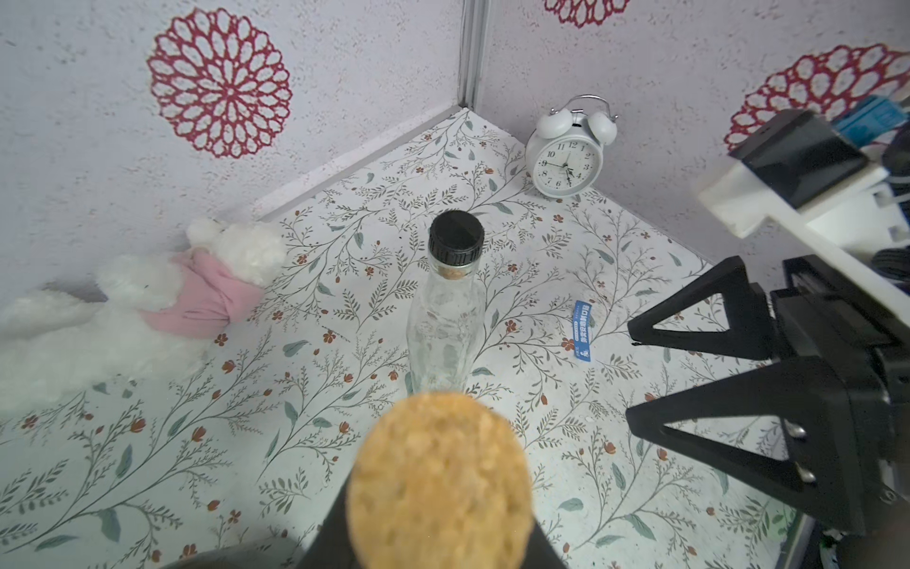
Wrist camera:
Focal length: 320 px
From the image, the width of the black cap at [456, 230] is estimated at 1 inch.
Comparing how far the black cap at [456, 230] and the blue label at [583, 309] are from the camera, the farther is the blue label.
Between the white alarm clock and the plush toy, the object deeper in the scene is the white alarm clock.
